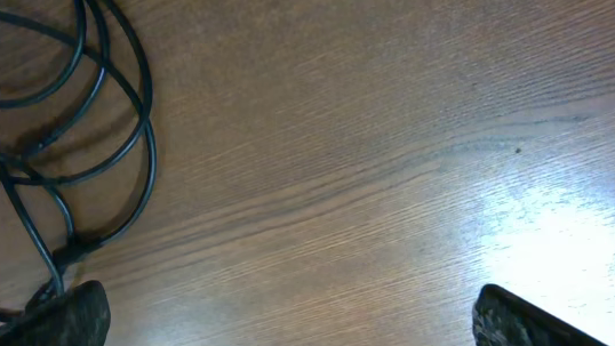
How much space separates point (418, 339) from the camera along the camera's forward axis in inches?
11.96

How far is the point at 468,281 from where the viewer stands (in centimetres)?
28.8

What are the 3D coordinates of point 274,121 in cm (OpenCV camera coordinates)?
(-2.3, -3.6, 25.7)

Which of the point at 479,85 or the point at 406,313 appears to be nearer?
the point at 479,85

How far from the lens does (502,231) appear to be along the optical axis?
10.83 inches

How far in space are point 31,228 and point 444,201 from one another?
1.041 ft

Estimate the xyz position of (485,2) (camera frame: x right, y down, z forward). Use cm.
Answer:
(10.9, -10.5, 23.2)

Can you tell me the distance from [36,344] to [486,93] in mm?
261

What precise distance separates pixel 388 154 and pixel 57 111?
239 millimetres

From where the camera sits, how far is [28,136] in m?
0.27

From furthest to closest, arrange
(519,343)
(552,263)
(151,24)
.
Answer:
(552,263) → (151,24) → (519,343)

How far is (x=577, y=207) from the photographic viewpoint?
0.881 feet

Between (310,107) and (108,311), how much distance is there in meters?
0.19

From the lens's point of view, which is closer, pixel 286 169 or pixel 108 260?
pixel 286 169

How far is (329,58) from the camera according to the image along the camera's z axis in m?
0.24

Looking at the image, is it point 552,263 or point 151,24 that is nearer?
point 151,24

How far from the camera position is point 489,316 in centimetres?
9.1

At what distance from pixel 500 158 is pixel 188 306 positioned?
0.867ft

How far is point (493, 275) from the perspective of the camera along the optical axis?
28.6 centimetres

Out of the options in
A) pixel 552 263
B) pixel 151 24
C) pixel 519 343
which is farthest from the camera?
pixel 552 263

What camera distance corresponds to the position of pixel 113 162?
0.866 ft

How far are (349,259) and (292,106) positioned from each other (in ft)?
0.41

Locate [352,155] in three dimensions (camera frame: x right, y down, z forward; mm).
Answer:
(31, -12, 262)
